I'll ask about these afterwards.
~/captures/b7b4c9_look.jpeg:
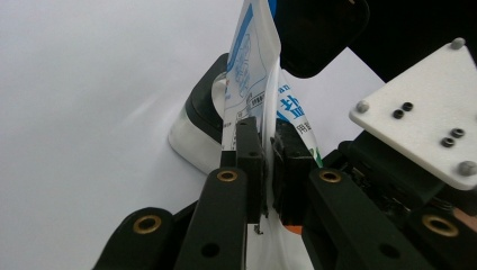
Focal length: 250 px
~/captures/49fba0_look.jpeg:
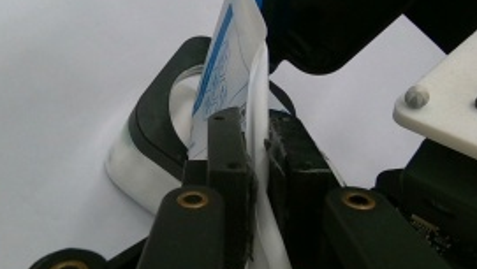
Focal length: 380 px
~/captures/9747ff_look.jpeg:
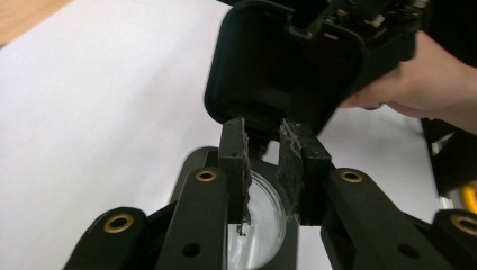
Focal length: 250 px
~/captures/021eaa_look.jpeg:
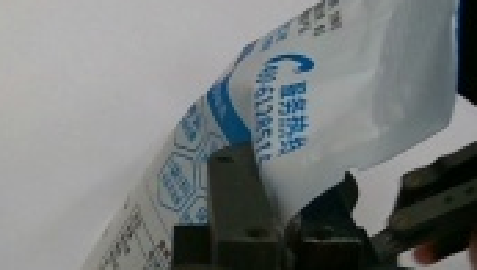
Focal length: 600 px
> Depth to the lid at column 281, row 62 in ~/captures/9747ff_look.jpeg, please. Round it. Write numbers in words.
Thirteen centimetres.
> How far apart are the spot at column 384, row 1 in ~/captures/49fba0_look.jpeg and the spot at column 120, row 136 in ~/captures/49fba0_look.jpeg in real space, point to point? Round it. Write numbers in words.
Fifteen centimetres.
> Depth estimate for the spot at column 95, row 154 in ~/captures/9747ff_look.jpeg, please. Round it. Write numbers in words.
Twenty-two centimetres.
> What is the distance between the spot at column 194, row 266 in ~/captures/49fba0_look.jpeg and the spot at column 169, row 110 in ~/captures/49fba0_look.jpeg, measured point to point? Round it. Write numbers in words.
Thirteen centimetres.
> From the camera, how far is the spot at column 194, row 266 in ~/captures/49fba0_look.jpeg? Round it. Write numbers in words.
Six centimetres.
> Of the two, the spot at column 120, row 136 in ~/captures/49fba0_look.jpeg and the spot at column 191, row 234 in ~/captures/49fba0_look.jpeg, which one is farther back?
The spot at column 120, row 136 in ~/captures/49fba0_look.jpeg.
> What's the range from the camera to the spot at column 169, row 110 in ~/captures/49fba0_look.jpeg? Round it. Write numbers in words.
Eighteen centimetres.
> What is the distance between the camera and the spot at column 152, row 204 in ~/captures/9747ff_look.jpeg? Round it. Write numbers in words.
Twenty centimetres.
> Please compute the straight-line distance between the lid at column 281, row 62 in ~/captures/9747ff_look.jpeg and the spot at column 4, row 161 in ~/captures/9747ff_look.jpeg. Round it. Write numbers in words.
Twenty-three centimetres.
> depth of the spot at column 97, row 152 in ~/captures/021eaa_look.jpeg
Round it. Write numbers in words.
Thirty-nine centimetres.
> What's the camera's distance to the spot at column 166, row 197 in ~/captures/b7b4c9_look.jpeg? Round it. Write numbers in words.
Twenty-one centimetres.
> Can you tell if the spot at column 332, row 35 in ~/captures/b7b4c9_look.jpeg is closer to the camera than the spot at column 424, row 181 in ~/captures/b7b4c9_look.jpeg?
No.
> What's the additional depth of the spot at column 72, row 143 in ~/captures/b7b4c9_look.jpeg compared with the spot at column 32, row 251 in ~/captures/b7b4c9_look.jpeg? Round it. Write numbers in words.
Three centimetres.
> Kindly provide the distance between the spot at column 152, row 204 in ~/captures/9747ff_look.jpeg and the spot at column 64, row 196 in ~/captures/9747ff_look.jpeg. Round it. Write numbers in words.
Seven centimetres.
